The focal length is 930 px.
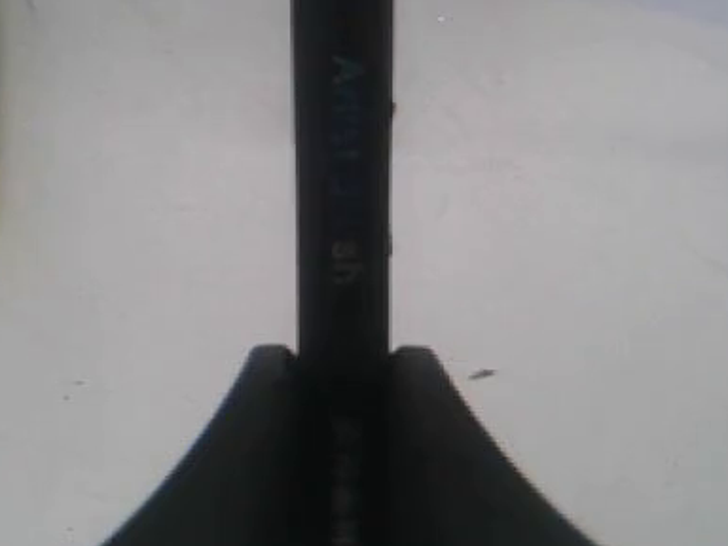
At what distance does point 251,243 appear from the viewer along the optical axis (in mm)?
171

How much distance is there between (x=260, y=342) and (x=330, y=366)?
0.080 metres

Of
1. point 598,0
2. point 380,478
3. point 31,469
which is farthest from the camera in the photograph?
point 31,469

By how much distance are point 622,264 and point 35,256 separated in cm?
10.9

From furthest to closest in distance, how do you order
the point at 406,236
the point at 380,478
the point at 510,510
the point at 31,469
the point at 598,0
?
the point at 31,469 → the point at 406,236 → the point at 598,0 → the point at 380,478 → the point at 510,510

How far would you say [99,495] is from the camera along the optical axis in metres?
0.204

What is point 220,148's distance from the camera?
0.161 m

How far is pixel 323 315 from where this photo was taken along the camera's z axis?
104mm

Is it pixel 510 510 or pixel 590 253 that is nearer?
pixel 510 510

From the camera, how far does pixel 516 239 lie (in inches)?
6.74

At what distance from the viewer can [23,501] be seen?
8.05 inches

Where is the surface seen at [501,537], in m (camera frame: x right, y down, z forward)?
(0.011, 0.021, 0.079)

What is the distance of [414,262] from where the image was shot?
0.174m

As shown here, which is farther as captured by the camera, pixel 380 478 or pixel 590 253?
pixel 590 253

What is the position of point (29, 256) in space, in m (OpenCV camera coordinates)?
(-0.062, -0.003, 0.173)

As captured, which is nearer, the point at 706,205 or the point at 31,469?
the point at 706,205

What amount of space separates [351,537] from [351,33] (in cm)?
5.5

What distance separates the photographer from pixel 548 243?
172mm

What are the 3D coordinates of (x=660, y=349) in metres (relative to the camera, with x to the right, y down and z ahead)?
(0.056, 0.014, 0.184)

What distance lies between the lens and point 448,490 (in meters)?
0.086

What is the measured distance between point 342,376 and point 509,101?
0.071 meters

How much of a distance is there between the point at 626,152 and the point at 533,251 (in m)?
0.024
